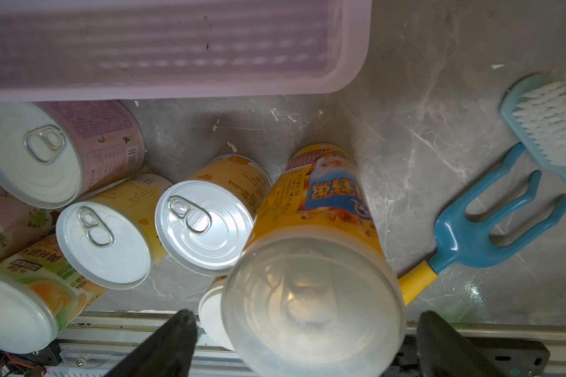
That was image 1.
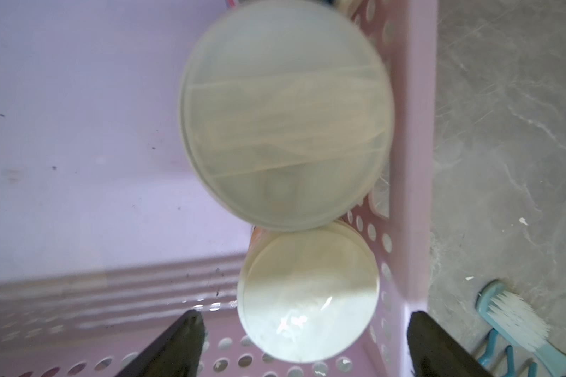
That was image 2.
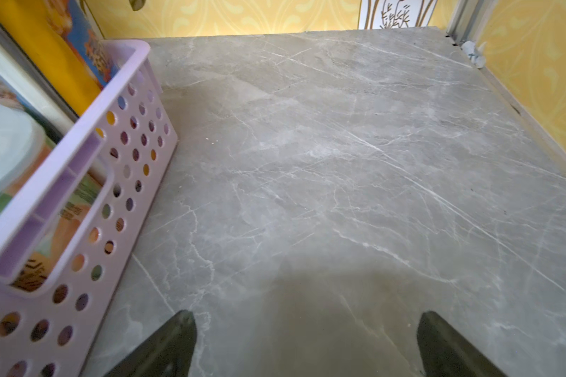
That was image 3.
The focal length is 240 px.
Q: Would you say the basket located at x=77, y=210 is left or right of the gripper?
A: left
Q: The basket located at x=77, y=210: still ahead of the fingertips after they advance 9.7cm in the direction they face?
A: nope
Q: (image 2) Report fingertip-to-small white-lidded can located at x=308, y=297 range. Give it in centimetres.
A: ~1.3cm
